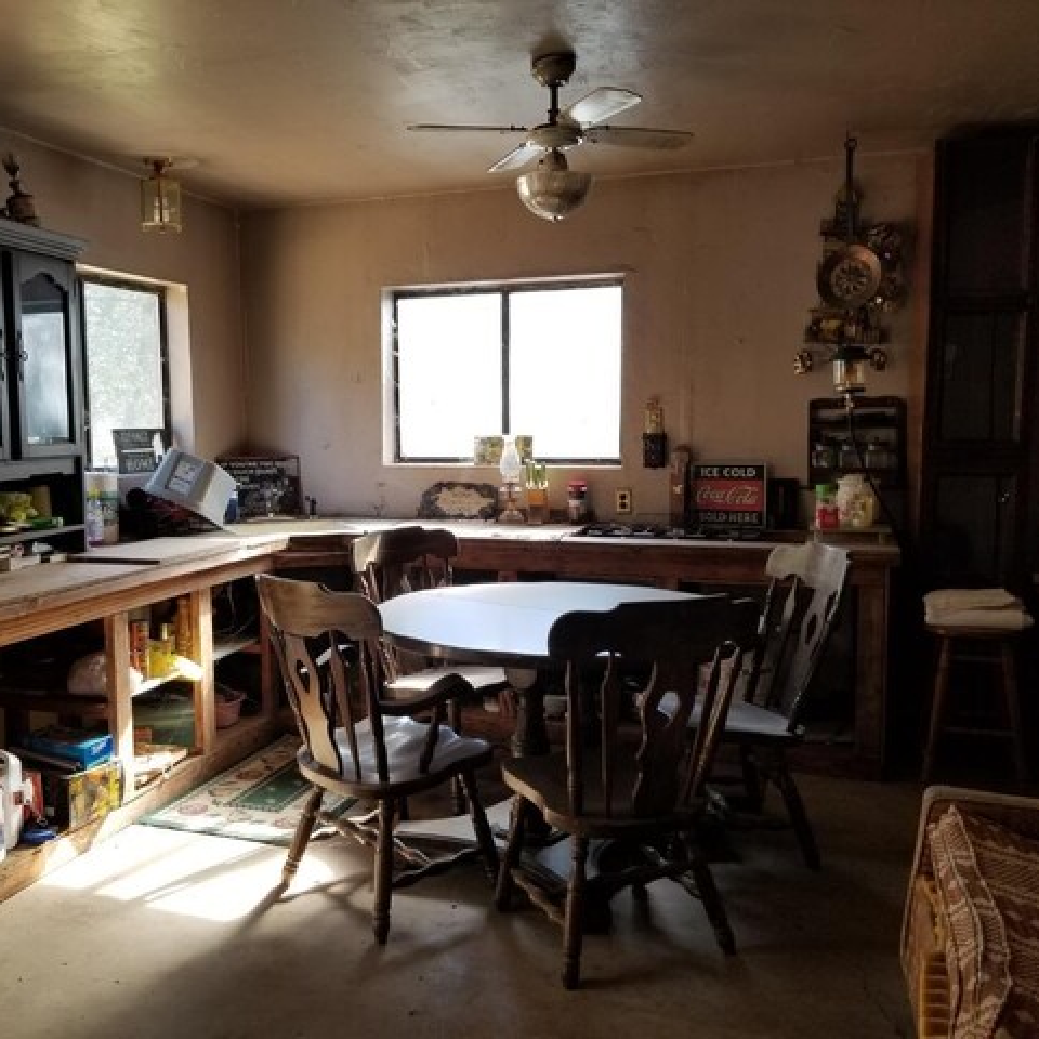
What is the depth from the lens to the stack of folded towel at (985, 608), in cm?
352.3
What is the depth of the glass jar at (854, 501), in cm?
397.3
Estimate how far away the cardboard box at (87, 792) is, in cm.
314.8
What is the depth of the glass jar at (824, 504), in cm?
403.1
